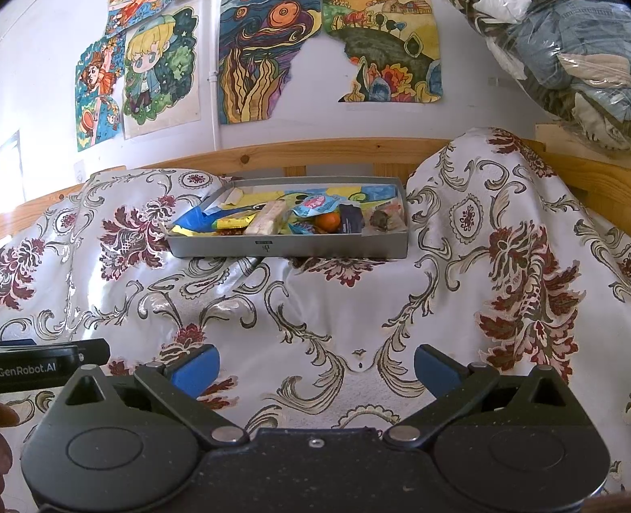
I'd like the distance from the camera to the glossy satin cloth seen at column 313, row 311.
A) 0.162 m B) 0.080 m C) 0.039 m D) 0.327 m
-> D
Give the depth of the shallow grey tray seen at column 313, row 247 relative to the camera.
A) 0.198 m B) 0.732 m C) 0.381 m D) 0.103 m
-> C
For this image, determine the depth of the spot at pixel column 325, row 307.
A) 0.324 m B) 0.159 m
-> A
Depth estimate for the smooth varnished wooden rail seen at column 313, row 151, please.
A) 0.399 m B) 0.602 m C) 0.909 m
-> B
